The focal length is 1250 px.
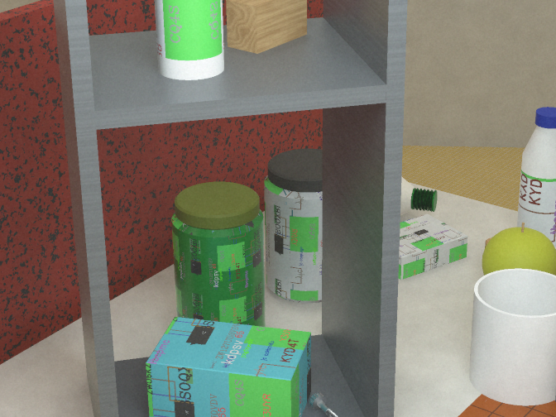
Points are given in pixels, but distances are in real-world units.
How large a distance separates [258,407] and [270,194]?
27.8 centimetres

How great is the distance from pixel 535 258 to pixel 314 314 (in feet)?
0.742

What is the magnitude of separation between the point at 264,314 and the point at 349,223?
19.3cm

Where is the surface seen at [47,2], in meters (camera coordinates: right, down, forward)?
(-0.213, -0.191, 1.158)

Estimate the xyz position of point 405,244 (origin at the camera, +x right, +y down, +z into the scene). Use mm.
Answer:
(135, 38, 1337)

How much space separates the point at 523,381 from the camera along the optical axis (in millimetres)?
1096

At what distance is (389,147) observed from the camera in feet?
3.045

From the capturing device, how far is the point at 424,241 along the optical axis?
1.343m

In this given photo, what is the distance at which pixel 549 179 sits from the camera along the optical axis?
1.317 metres

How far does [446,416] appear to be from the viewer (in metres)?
1.094

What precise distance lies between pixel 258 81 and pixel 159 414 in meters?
0.314

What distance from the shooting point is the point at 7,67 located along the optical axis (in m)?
1.123

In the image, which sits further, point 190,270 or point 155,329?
point 155,329

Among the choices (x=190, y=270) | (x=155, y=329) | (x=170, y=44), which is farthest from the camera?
(x=155, y=329)

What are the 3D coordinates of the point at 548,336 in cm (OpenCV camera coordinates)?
(23.3, 11.0, 107.9)

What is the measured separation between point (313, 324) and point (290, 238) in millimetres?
88

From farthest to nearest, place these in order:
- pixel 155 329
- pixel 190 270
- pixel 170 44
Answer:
pixel 155 329 > pixel 190 270 > pixel 170 44

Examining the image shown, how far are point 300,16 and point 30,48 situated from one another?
27.7 cm

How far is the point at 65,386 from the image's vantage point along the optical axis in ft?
3.752

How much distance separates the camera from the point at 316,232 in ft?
4.066

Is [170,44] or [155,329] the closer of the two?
[170,44]

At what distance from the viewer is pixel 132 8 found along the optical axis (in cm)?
123.9
